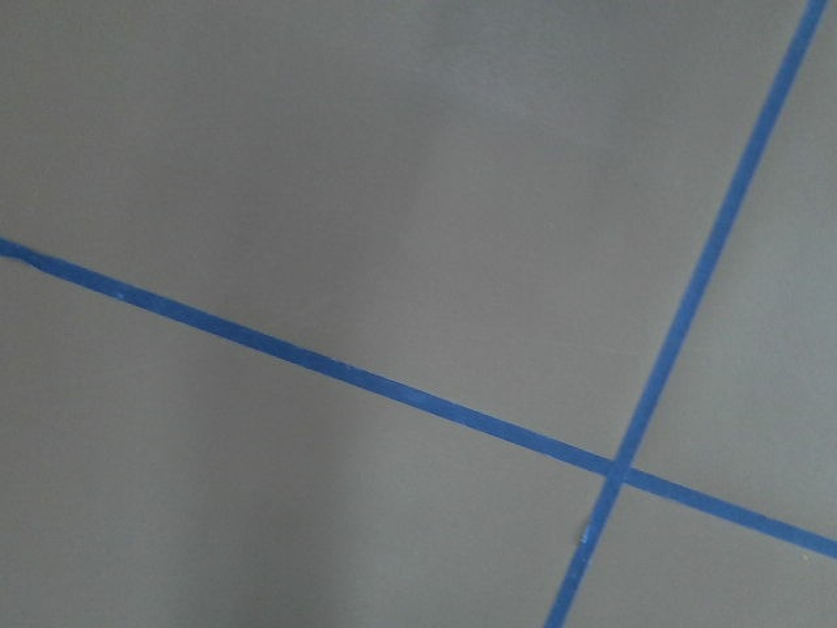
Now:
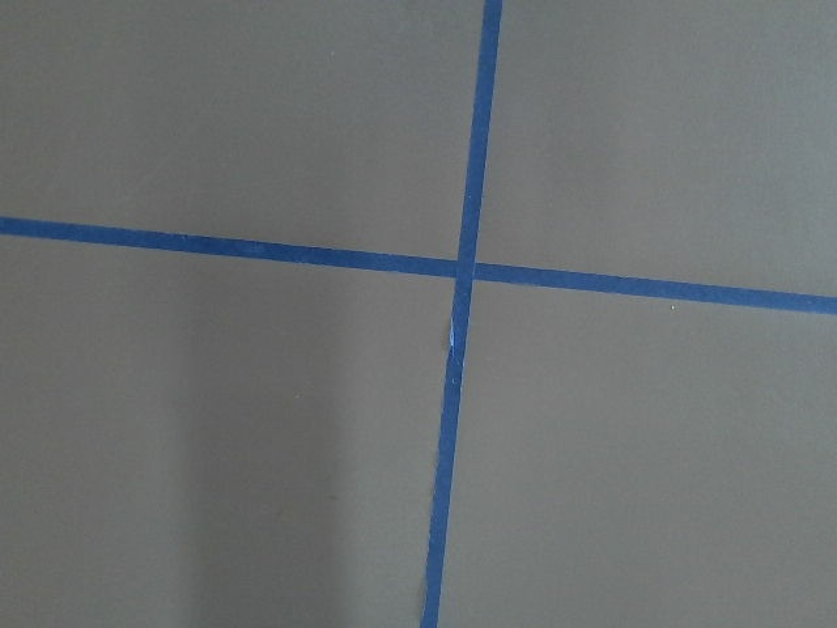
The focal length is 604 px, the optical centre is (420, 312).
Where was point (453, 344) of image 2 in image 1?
[584, 541]
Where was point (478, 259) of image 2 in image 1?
[633, 464]
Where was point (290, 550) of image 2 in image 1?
out of view
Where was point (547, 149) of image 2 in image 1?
[732, 376]
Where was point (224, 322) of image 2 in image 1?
[364, 461]
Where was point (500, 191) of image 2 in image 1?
[674, 404]
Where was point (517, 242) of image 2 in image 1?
[676, 458]
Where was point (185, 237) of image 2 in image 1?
[349, 367]
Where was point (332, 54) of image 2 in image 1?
[549, 225]
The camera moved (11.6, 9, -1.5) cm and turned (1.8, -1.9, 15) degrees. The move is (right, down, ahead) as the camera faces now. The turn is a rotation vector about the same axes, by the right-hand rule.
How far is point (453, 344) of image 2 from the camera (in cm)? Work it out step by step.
In image 1: (584, 541)
Lens distortion: small
With the camera's turn undone = (584, 541) rotated by (-1.8, 1.9, -15) degrees = (665, 511)
Shift in x = 665 - 453 = 212 px
Pixels from centre = 665 - 420 = 245 px
Depth = (focal length * move right - pixels from centre * move ahead) / shift = (604 * 11.6 - 245 * (-1.5)) / 212 = (7006.4 - (-367.5)) / 212 = 7373.9 / 212 = 34.8 cm
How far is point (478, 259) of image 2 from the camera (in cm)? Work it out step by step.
In image 1: (633, 464)
Lens distortion: small
With the camera's turn undone = (633, 464) rotated by (-1.8, 1.9, -15) degrees = (693, 422)
Shift in x = 693 - 478 = 215 px
Pixels from centre = 693 - 420 = 273 px
Depth = (focal length * move right - pixels from centre * move ahead) / shift = (604 * 11.6 - 273 * (-1.5)) / 215 = (7006.4 - (-409.5)) / 215 = 7415.9 / 215 = 34.5 cm
